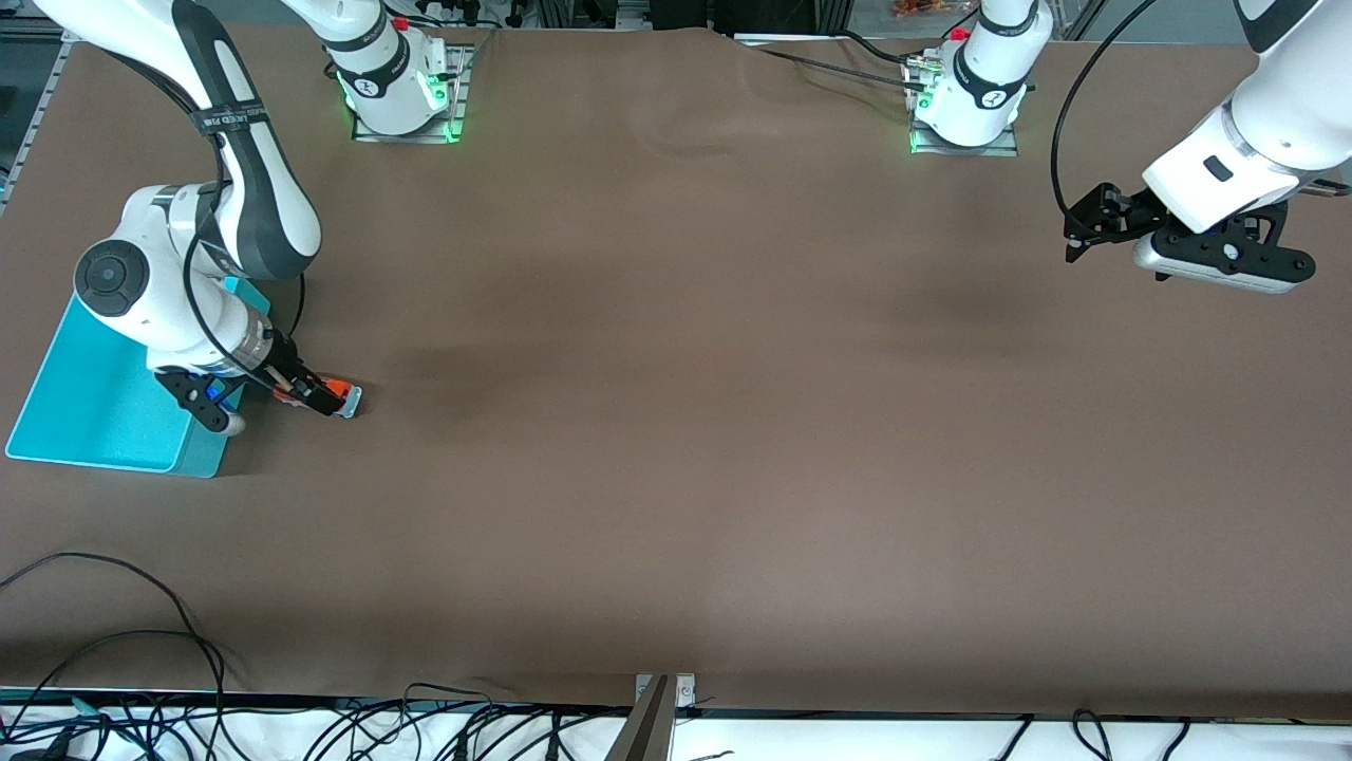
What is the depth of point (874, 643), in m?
0.979
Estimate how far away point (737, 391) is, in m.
1.098
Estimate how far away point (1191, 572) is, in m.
1.015
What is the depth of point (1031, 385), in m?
1.102
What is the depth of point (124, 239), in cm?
63.5
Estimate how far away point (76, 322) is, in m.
1.054
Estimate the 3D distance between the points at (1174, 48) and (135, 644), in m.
2.020
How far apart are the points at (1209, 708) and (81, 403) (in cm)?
171.4
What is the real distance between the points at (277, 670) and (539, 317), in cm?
63.3
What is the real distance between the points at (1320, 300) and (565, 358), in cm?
126.2
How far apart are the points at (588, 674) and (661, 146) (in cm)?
87.8
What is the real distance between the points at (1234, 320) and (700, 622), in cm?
100.8
